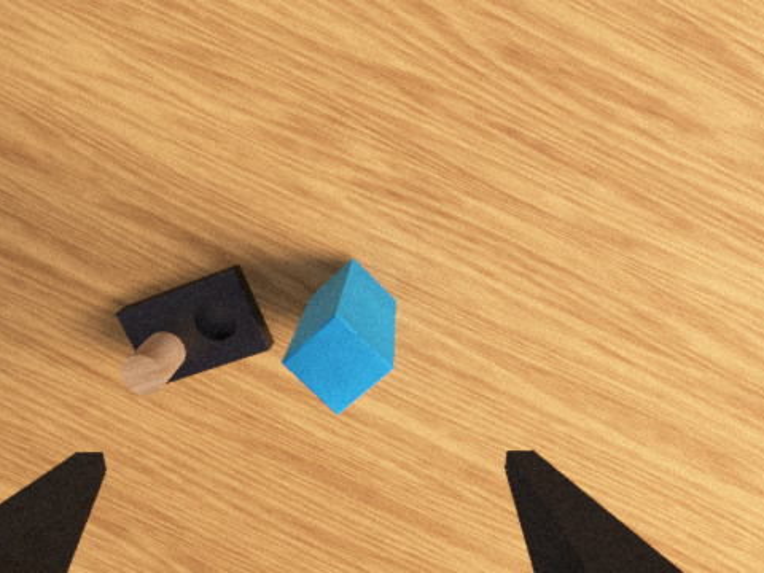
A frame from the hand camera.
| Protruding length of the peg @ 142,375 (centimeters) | 2.5 centimeters |
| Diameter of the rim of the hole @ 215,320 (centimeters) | 2.0 centimeters |
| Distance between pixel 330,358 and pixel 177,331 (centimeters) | 9.9 centimeters |
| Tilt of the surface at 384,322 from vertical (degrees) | 0 degrees |
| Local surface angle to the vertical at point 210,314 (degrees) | 89 degrees |
